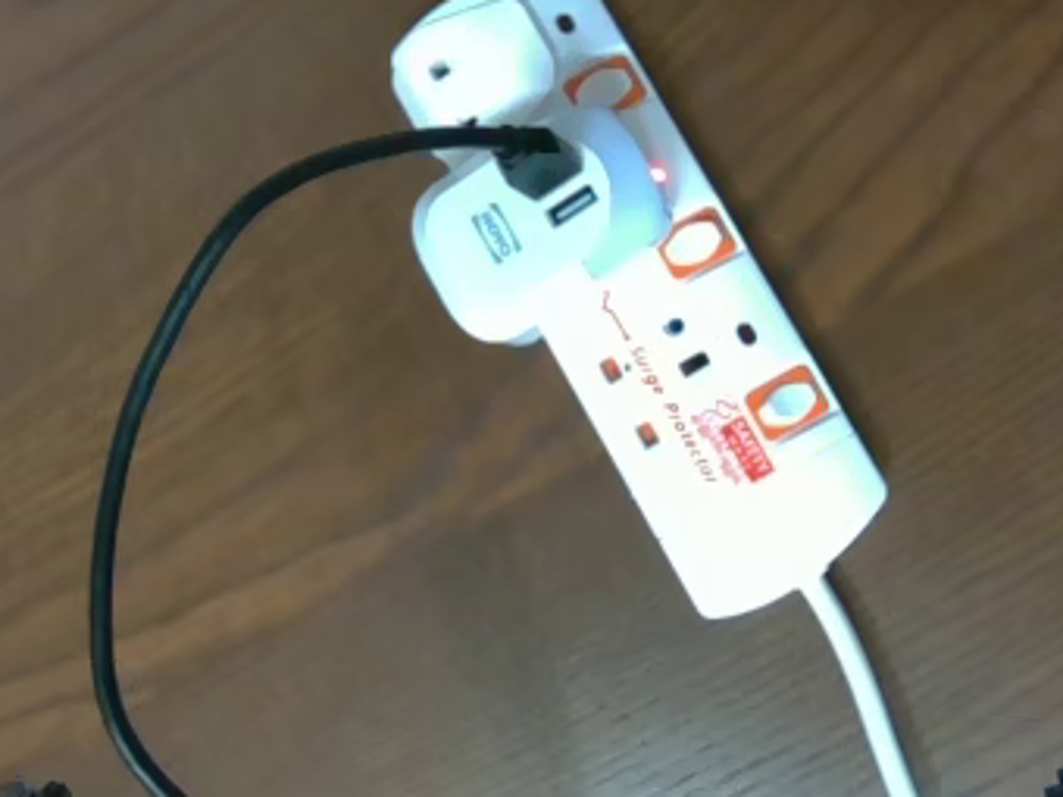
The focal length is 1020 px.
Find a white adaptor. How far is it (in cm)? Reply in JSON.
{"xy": [598, 267], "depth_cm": 27.4}
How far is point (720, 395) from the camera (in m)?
0.296
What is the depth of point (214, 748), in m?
0.370
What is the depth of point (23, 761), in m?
0.392
